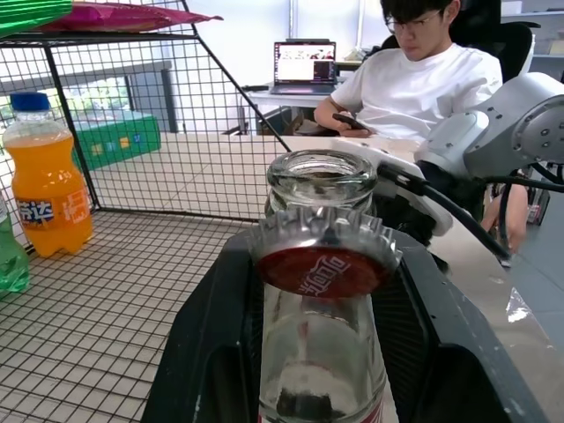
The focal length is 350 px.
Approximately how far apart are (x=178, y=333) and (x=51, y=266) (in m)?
0.357

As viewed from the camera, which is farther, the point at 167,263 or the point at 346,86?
the point at 346,86

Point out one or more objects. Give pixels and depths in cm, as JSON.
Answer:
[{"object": "person", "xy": [423, 78], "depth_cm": 104.1}, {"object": "red cap", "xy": [324, 262], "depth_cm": 6.4}]

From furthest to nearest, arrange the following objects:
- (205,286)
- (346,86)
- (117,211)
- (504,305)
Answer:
(346,86)
(117,211)
(504,305)
(205,286)

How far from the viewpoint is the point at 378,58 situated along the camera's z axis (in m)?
1.135

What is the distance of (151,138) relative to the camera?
67.1 cm

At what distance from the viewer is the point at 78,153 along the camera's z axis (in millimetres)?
444

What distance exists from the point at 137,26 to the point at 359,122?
102.0 cm

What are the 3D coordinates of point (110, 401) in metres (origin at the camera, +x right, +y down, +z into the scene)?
(-0.107, 0.117, 0.214)

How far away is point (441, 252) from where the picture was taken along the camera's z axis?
0.338 m

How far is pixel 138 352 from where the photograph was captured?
247 mm

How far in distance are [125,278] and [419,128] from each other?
988 millimetres

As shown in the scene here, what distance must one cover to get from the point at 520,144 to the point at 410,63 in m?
0.917

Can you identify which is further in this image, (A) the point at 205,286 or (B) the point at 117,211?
(B) the point at 117,211

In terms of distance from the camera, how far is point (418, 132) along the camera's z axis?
107.3 centimetres

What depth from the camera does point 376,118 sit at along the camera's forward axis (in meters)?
1.129

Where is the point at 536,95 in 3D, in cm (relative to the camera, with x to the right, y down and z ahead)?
(18.5, -8.6, 25.5)

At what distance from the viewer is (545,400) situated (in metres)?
0.207
